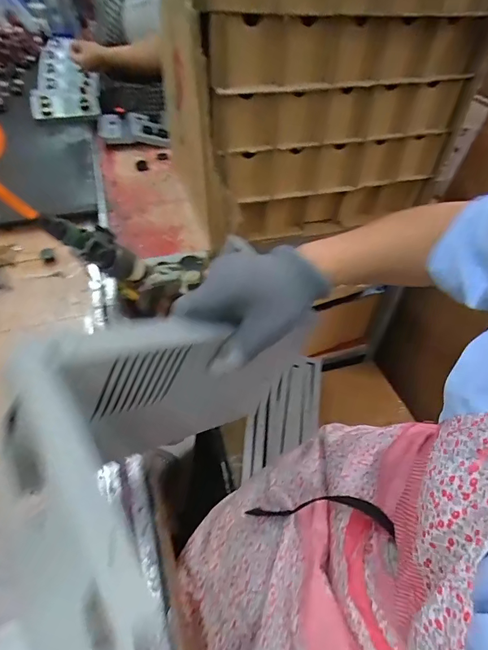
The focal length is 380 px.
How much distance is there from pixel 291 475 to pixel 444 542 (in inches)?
9.53

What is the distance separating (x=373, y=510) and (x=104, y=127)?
928 mm

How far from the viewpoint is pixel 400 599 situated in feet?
1.046

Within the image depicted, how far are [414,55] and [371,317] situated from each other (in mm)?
653

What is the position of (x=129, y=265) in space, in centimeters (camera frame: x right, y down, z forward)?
(-16.7, -8.6, 54.7)

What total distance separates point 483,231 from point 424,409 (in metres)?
0.944

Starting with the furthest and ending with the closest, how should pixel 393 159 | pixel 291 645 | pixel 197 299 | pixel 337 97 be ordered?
pixel 393 159 → pixel 337 97 → pixel 291 645 → pixel 197 299

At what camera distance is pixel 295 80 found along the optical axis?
20.51 inches

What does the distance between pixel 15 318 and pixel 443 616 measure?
536 millimetres

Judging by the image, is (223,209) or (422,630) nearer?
(422,630)

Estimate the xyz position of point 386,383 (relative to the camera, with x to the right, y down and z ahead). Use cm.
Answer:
(39.2, 16.1, 104.2)

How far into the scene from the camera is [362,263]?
34.3 centimetres

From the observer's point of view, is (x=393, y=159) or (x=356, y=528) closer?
(x=356, y=528)

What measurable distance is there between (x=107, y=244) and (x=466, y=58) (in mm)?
636

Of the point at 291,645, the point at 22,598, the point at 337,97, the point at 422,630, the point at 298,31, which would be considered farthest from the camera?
the point at 337,97

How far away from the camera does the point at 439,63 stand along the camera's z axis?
573 millimetres

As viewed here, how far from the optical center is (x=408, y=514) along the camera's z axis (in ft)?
1.073

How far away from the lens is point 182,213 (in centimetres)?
67.7

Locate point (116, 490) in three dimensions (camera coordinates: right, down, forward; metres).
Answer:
(-0.124, 0.161, 0.366)

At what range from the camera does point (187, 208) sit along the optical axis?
0.686 m

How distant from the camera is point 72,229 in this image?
43.3 cm

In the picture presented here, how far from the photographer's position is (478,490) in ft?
0.650

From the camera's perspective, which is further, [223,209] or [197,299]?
[223,209]
